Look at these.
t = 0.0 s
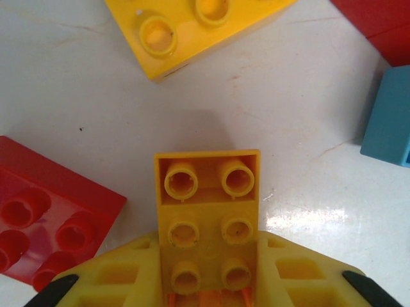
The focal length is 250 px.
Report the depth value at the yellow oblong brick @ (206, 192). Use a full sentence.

The camera is separated from the yellow oblong brick @ (206, 192) by 8.0cm.

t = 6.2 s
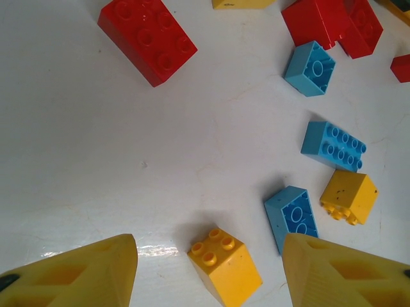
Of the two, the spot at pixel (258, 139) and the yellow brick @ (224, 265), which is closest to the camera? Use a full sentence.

In the comparison between the spot at pixel (258, 139) and the yellow brick @ (224, 265), the closer to the camera is the yellow brick @ (224, 265).

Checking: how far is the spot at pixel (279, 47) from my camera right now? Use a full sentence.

The spot at pixel (279, 47) appears at a camera distance of 21.1cm.

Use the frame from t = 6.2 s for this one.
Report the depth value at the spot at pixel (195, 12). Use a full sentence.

The estimated depth of the spot at pixel (195, 12) from the camera is 17.2cm.

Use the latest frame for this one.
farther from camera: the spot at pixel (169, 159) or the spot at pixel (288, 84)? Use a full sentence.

In terms of distance to the camera, between the spot at pixel (169, 159) and the spot at pixel (288, 84) the larger belongs to the spot at pixel (288, 84).

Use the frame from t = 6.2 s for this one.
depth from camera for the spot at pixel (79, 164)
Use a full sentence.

Along the camera's viewing axis, the spot at pixel (79, 164) is 14.4cm out.

